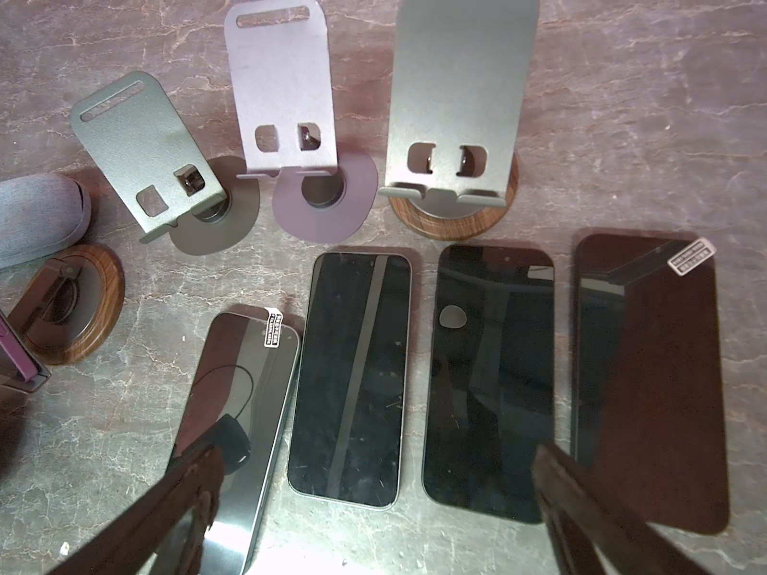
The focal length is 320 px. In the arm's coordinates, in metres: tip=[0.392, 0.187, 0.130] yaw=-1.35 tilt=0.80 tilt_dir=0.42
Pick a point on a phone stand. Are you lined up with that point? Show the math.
Phone stand: pixel (464, 44)
Going straight down, the gripper lands at: (404, 425)
Error right in the image: about 0.044 m
Error up in the image: about 0.172 m
Image right, in the arm's axes = (cos(yaw), sin(yaw)) = (cos(-1.35), sin(-1.35)) = (0.219, -0.976)
Image up, in the arm's axes = (-sin(yaw), cos(yaw)) = (0.976, 0.219)
Move = error right * image right + error up * image up = 0.044 * (0.219, -0.976) + 0.172 * (0.976, 0.219) = (0.178, -0.005) m
Goal = tip + move = (0.392, 0.187) + (0.178, -0.005) = (0.570, 0.182) m
Length of the move = sqrt(0.178^2 + (-0.005)^2) = 0.178 m
Lined up (within 0.02 m)? 0.178 >= 0.02, so no
